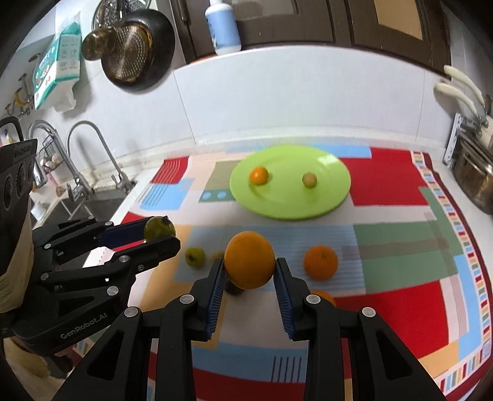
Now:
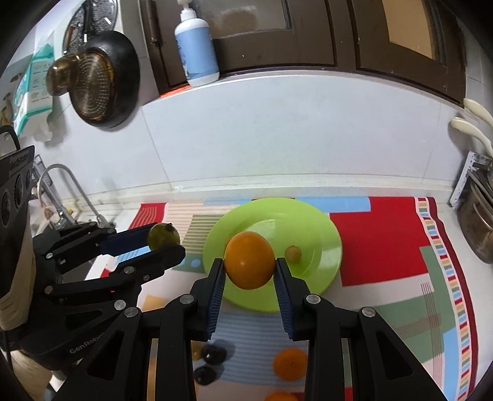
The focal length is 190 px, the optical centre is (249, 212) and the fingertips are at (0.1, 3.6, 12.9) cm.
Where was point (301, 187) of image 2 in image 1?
[311, 136]
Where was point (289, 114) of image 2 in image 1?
[299, 77]
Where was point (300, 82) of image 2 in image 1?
[307, 53]
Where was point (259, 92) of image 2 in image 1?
[275, 59]
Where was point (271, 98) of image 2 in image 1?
[284, 64]
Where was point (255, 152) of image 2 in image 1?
[272, 107]
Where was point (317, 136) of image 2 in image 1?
[322, 95]
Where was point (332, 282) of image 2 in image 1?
[343, 201]
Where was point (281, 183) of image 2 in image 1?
[294, 133]
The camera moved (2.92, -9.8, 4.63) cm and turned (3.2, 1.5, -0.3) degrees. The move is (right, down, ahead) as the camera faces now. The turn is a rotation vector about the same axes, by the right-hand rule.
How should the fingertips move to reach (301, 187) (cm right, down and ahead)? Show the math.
In image 1: (311, 136)
Lens distortion: too large to triangulate
Estimated depth ≈ 34.8 cm
Right of the camera ≈ 9.8 cm
Down from the camera ≈ -4.7 cm
From the fingertips = (right, down, depth) − fingertips = (9.8, -4.7, 34.8) − (0.1, 3.6, 12.9) = (9.7, -8.3, 21.9) cm
Between the fingers? no
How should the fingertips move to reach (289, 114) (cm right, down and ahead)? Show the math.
In image 1: (299, 77)
Lens distortion: too large to triangulate
Estimated depth ≈ 27.2 cm
Right of the camera ≈ 6.4 cm
Down from the camera ≈ -15.7 cm
From the fingertips = (right, down, depth) − fingertips = (6.4, -15.7, 27.2) − (0.1, 3.6, 12.9) = (6.3, -19.3, 14.3) cm
Between the fingers? no
